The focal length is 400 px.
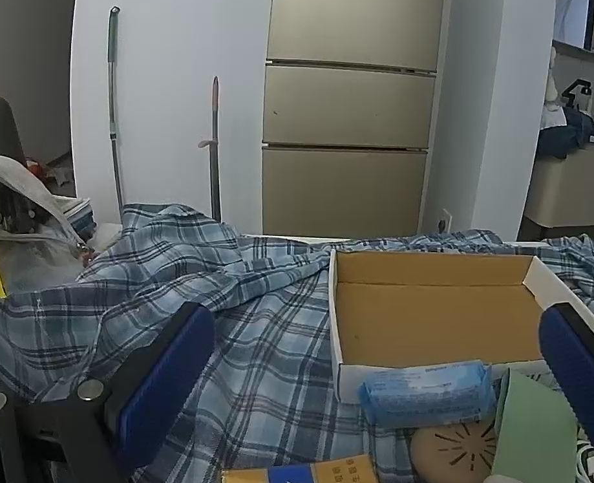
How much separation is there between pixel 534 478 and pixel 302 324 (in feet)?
0.793

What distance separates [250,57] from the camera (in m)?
1.482

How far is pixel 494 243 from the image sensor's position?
53.1cm

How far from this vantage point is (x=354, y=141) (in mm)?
1162

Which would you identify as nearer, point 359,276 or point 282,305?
point 282,305

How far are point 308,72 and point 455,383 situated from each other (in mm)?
1027

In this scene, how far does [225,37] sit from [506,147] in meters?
1.184

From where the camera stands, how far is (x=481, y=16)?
119.8 cm

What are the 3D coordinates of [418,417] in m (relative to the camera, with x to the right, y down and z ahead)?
(0.071, 0.114, 0.227)

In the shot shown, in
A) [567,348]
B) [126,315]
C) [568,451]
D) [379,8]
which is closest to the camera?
[567,348]

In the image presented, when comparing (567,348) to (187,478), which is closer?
(567,348)

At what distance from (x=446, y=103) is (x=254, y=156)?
33.97 inches

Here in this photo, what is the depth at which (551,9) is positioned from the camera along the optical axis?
1038 mm

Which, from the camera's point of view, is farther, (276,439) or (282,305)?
(282,305)

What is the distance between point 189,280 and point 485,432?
0.294m

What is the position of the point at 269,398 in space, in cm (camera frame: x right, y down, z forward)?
(-2.4, 11.5, 27.5)

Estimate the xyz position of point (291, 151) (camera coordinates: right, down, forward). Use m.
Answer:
(-0.019, -0.266, 1.168)

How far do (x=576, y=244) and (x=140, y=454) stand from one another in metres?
0.627

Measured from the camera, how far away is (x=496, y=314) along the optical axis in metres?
0.369

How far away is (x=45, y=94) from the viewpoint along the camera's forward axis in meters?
2.742

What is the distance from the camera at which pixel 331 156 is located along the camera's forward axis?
46.40 inches

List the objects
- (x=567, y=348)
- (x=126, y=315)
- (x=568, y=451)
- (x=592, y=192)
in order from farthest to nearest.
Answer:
(x=592, y=192) > (x=126, y=315) > (x=568, y=451) > (x=567, y=348)

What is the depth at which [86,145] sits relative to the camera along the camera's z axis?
5.238ft
